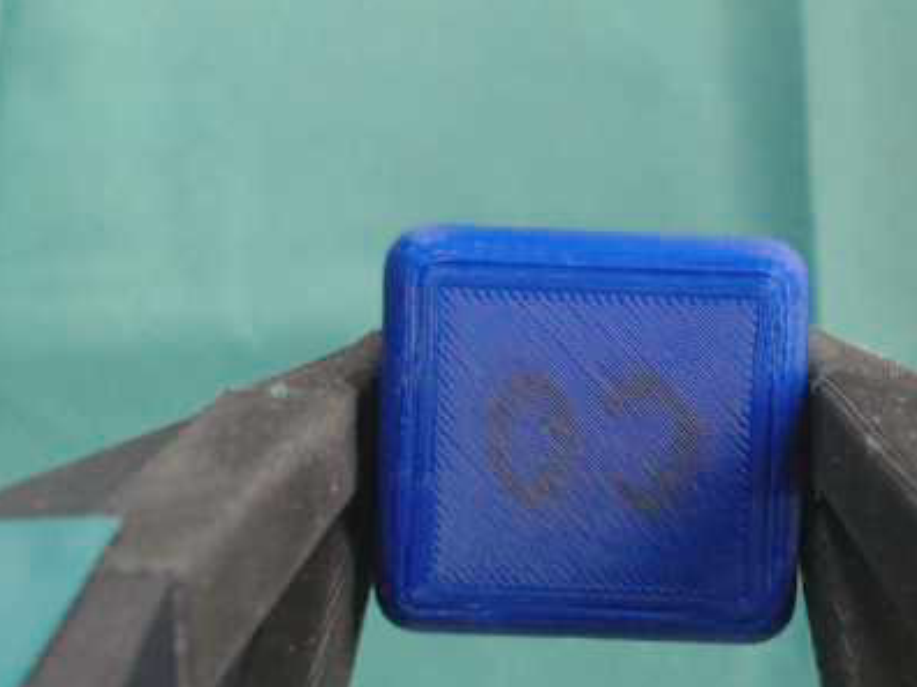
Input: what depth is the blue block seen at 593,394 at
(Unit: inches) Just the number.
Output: 5.7
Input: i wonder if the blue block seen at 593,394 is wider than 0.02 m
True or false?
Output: true
